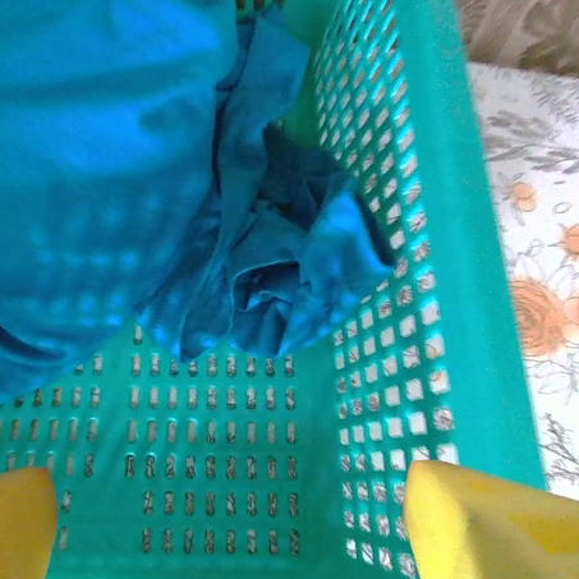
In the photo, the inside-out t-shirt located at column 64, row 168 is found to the left of the gripper.
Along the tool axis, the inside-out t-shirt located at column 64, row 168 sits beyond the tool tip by 0.119 metres.
